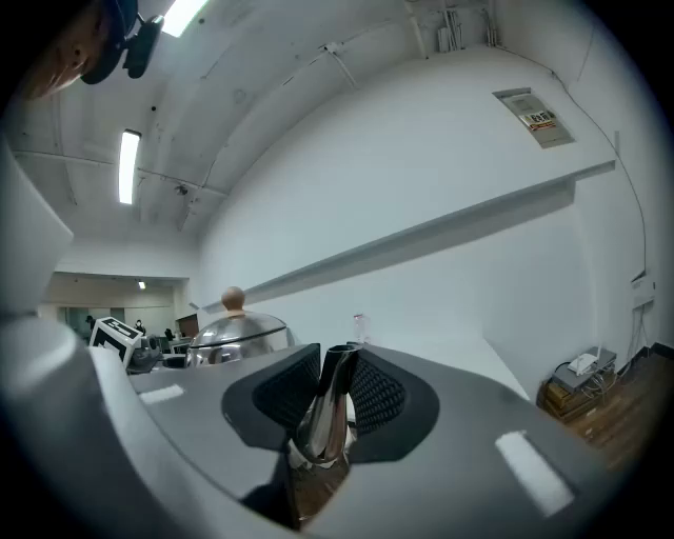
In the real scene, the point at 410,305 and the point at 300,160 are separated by 153.0 centimeters, point to point.
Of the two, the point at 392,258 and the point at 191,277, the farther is the point at 191,277.
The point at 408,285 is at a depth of 96.7 centimeters.
